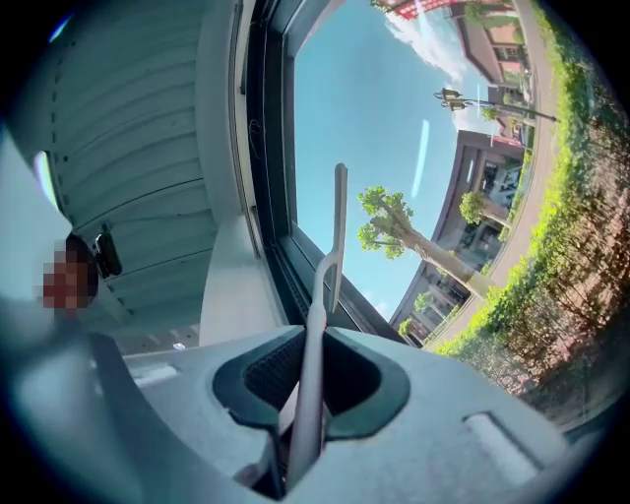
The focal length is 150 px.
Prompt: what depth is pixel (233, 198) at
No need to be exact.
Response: 100 centimetres

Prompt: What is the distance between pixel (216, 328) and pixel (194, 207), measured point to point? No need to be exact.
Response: 129 centimetres

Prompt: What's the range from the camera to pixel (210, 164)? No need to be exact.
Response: 88 centimetres

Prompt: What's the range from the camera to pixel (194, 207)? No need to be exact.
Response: 109 centimetres

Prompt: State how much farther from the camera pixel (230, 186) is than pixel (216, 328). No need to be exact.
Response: 64 centimetres

